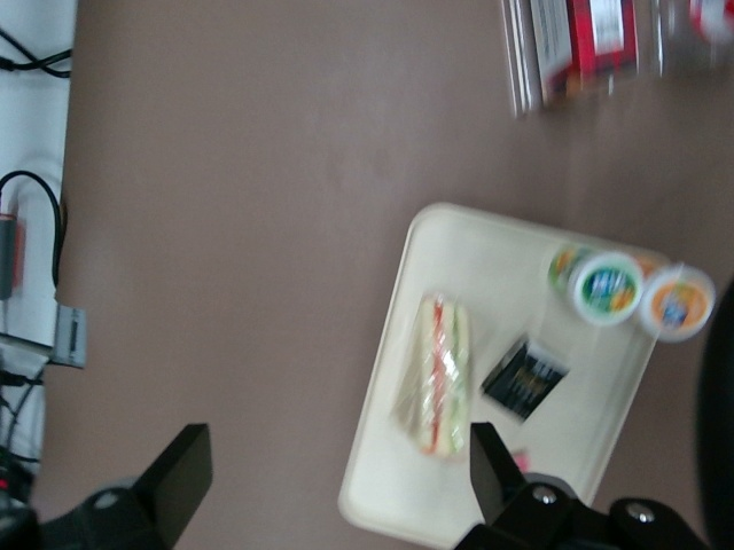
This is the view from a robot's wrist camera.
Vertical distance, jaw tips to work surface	31 centimetres.
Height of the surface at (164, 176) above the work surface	0 centimetres.
